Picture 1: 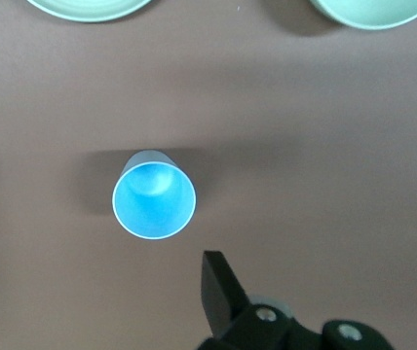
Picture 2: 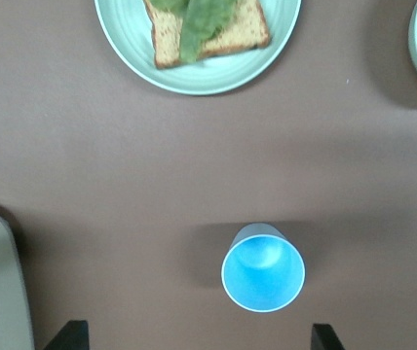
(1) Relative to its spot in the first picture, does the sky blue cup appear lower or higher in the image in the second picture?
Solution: lower
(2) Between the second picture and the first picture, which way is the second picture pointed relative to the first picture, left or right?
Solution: left
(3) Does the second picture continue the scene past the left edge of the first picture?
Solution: yes
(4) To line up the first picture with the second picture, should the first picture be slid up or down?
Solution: down
